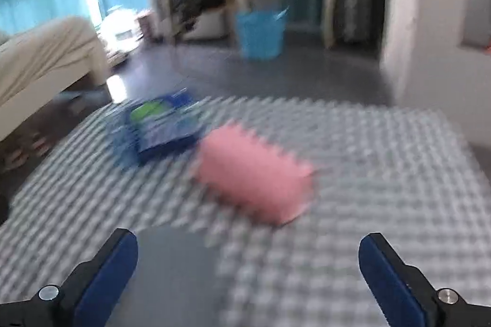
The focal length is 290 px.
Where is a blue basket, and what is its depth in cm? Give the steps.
Pixel: (261, 29)
Edges: (238, 37), (283, 34)
Apparent size = √((283 − 238)² + (37 − 34)²) = 45 px
Physical size ≈ 31.2 cm
Distance from the camera = focal length × physical size ÷ apparent size = 290 × 31.2 ÷ 45 = 201.1 cm
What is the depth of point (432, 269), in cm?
19.8
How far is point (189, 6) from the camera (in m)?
1.556
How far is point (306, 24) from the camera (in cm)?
243.0
